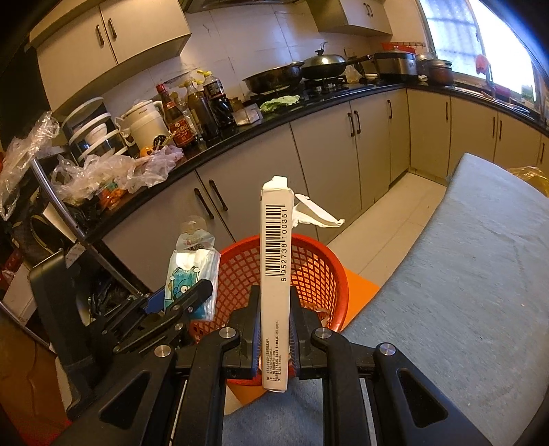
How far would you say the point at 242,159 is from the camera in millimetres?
685

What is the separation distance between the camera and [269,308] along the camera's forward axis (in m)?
0.097

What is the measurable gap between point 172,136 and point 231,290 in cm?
52.5

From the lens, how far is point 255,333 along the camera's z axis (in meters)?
0.086

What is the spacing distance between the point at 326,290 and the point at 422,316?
0.409ft

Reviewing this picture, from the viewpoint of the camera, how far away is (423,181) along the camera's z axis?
1.343m

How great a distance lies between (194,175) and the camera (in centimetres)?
61.9

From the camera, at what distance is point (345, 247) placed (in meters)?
1.158

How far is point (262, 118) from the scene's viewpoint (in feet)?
2.244

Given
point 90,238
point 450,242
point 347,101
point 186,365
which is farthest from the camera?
point 347,101

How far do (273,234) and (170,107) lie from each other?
77.7 cm

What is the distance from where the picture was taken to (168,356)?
0.064 m

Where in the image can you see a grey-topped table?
(456, 274)

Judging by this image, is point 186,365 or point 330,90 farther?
point 330,90

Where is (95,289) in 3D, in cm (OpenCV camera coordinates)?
(-72.8, 22.1, 63.1)

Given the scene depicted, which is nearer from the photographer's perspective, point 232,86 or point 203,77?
point 203,77

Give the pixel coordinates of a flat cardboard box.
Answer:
(276, 261)

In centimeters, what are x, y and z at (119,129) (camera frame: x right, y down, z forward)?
(-67.9, -48.3, 67.3)

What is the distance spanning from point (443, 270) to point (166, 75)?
1.277 meters
